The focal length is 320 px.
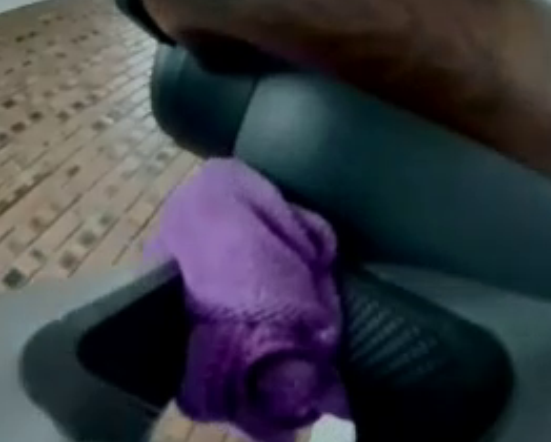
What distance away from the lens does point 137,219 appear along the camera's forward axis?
763 millimetres

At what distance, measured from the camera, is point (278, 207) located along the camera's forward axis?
91 mm

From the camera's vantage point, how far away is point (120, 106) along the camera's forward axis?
949 mm

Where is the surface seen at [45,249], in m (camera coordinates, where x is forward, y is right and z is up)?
(0.639, -0.502, -0.094)

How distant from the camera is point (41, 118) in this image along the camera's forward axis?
809 millimetres

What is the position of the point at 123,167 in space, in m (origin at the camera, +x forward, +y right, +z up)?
(0.826, -0.422, 0.129)

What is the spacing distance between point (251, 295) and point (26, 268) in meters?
0.74

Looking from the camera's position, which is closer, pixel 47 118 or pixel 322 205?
pixel 322 205

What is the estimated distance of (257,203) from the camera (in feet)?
0.30

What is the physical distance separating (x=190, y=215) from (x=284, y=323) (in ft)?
0.14

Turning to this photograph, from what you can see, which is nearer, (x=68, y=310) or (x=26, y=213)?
(x=68, y=310)

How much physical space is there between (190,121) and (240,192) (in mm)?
43

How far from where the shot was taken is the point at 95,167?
2.608ft

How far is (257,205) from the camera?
9.1cm

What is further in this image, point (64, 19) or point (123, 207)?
point (64, 19)

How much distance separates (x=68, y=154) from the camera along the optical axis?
0.79 meters

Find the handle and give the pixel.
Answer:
(411,43)

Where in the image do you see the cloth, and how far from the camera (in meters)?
(249, 295), 0.081 meters

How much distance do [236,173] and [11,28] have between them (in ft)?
5.44
